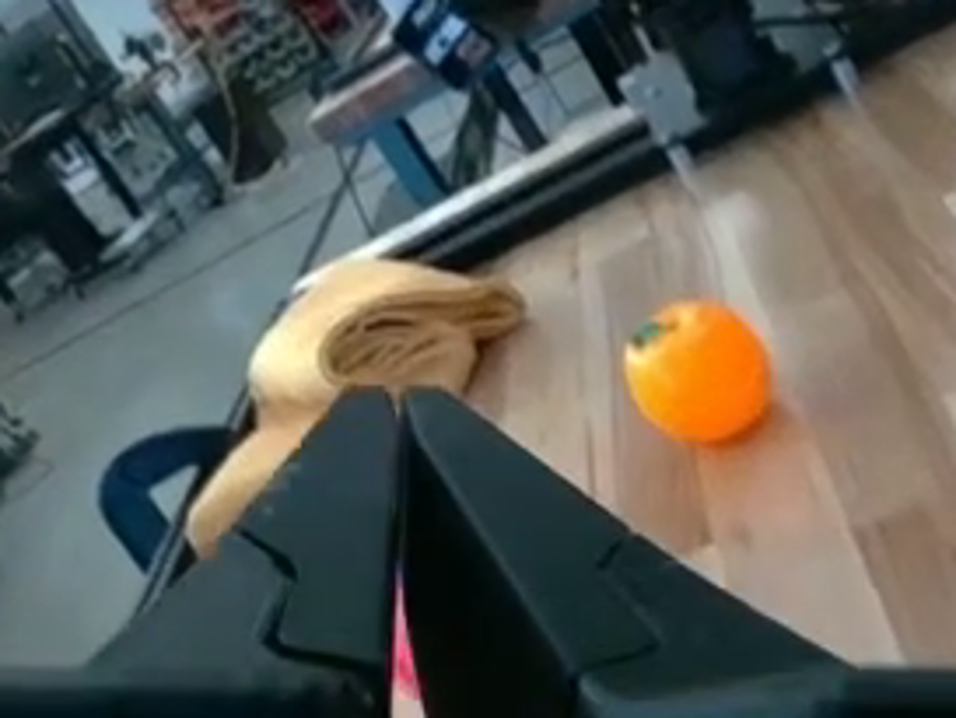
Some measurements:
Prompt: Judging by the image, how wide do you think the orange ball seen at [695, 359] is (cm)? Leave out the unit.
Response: 5.2

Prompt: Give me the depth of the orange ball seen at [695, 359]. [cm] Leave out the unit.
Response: 42.3

